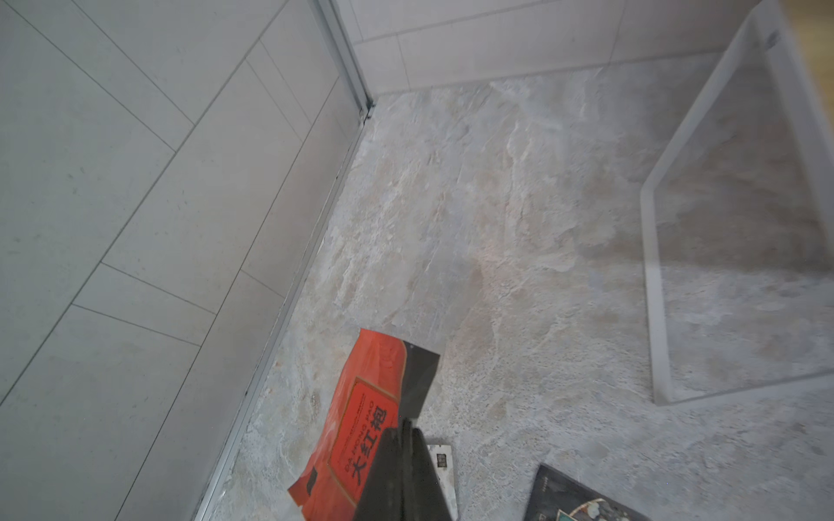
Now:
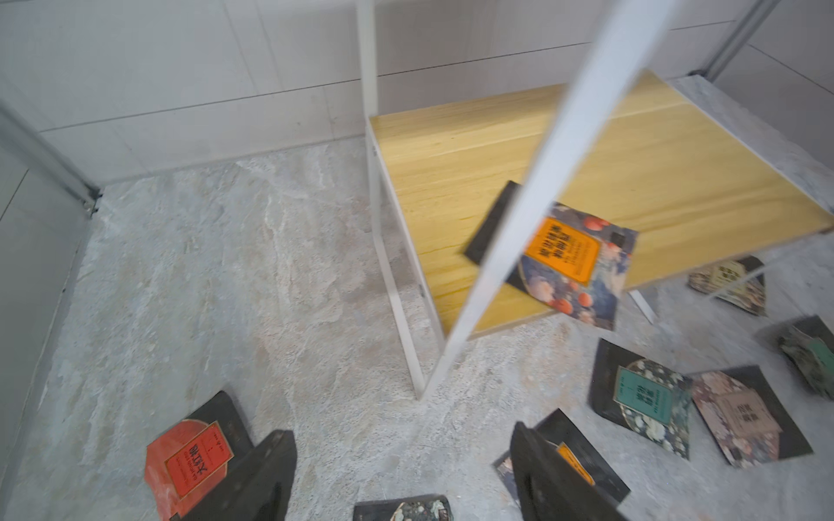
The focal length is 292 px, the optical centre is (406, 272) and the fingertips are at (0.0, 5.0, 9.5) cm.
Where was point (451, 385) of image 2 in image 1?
[716, 412]
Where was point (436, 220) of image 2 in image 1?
out of view
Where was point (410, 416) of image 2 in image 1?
[637, 416]
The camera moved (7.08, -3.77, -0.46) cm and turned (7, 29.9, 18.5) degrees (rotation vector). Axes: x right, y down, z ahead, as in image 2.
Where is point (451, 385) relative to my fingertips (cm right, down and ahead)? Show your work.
Same point in image 1: (716, 412)
Lens distortion: small
With the camera's turn undone = (716, 412) rotated by (-7, -29.9, -18.5) degrees = (524, 348)
Parallax in x = 524 − 451 = 73 px
Pixels from centre = 524 − 406 = 118 px
Depth = (focal length × move right − pixels from centre × move ahead) / parallax = (292 × 7.08 − 118 × (-0.46)) / 73 = (2067.36 − (-54.28)) / 73 = 2121.64 / 73 = 29.1 cm
Right of the camera ≈ 4.5 cm
Down from the camera ≈ 10.5 cm
Offset = (right, down, depth) − fingertips = (4.5, 10.5, 29.1) − (0.0, 5.0, 9.5) = (4.5, 5.5, 19.6) cm
Between the fingers? no
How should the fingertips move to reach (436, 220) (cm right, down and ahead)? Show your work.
Same point in image 1: out of view, so can't triangulate
Estimated depth ≈ 19.5 cm
Right of the camera ≈ 2.0 cm
Down from the camera ≈ -3.3 cm
Offset = (right, down, depth) − fingertips = (2.0, -3.3, 19.5) − (0.0, 5.0, 9.5) = (2.0, -8.3, 10.0) cm
Between the fingers? no
